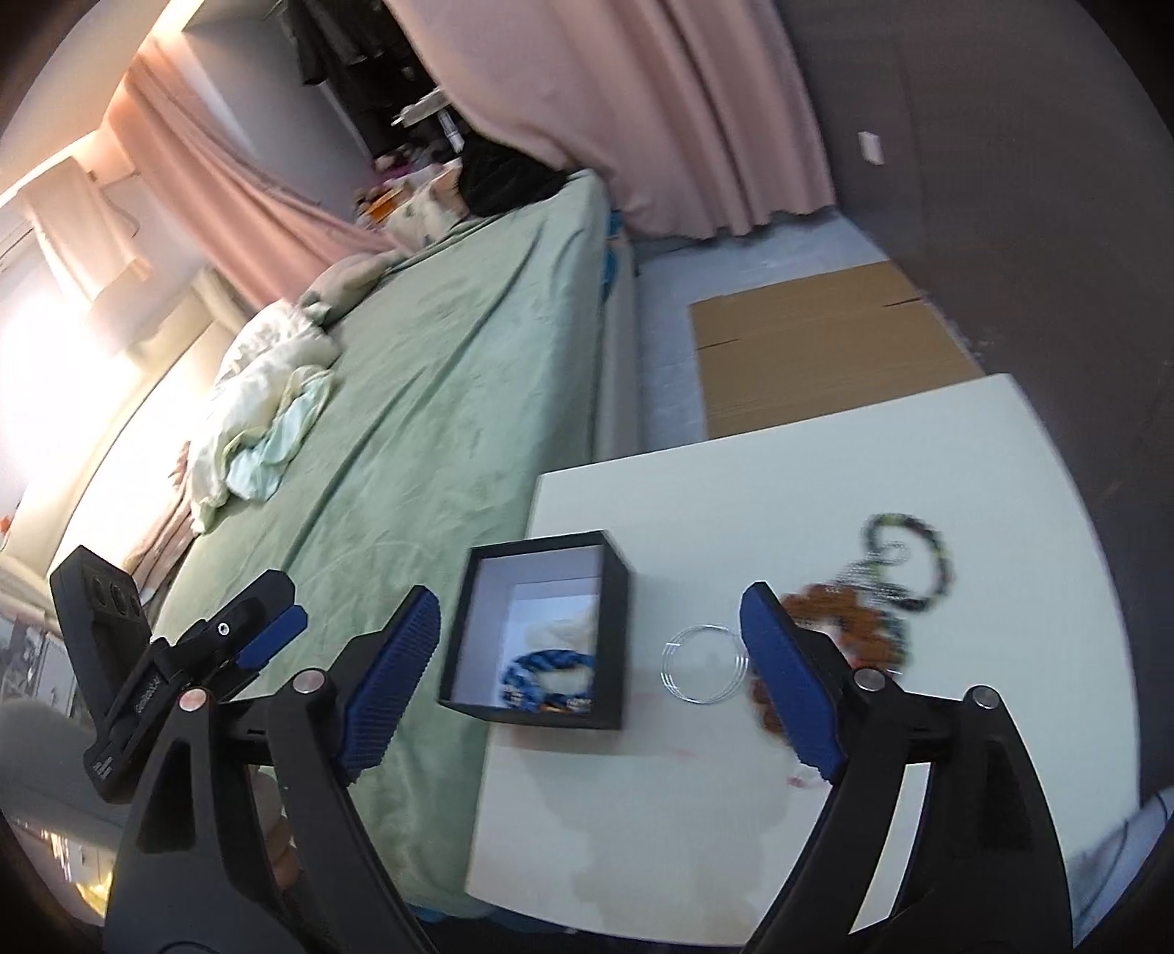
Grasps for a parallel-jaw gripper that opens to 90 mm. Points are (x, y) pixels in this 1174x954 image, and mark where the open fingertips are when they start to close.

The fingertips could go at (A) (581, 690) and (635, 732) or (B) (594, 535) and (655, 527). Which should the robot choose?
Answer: A

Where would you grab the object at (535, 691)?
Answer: [[558, 595], [616, 522]]

